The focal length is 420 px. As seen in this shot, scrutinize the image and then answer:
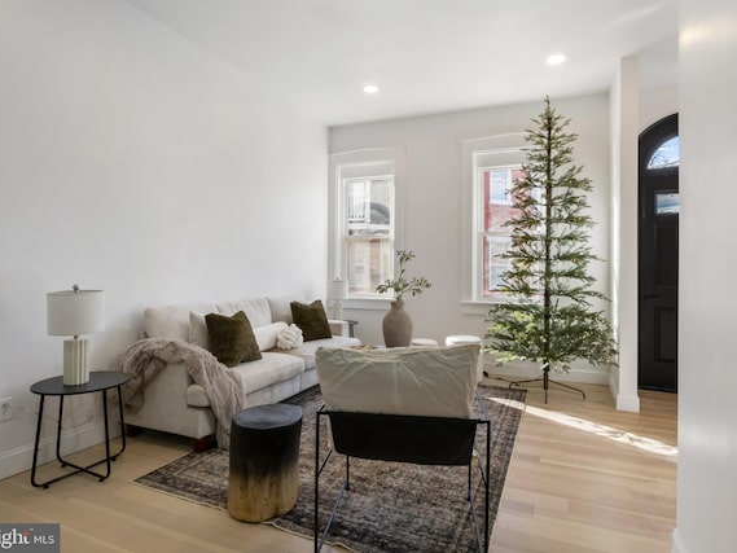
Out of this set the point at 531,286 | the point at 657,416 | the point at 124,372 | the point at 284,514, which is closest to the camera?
the point at 284,514

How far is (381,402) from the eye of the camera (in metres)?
1.73

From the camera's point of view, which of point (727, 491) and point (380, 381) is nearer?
point (727, 491)

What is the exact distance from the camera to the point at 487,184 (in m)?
5.09

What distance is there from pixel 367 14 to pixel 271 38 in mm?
882

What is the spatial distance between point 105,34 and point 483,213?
3.98 m

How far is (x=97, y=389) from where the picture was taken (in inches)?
95.2

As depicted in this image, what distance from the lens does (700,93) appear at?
1.47 m

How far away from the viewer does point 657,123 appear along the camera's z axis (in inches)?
168

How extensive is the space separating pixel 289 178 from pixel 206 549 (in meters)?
3.99

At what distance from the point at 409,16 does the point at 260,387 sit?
9.88 ft

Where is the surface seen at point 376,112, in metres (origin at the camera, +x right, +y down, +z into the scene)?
(0.10, -2.02, 5.20)

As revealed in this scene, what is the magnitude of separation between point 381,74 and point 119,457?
385 cm

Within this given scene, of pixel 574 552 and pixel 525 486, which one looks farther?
pixel 525 486

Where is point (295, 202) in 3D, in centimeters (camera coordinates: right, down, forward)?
(-87, -90, 518)

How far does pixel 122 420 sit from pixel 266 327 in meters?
1.50

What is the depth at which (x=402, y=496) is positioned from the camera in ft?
7.40

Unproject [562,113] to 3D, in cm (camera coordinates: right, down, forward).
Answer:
(216, -181, 461)

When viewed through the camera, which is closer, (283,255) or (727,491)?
(727,491)

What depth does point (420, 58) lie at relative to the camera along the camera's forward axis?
381 centimetres

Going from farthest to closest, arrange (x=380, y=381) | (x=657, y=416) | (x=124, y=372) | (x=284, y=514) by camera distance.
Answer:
(x=657, y=416), (x=124, y=372), (x=284, y=514), (x=380, y=381)

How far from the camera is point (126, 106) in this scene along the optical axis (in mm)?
3166

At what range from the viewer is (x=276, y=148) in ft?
15.8
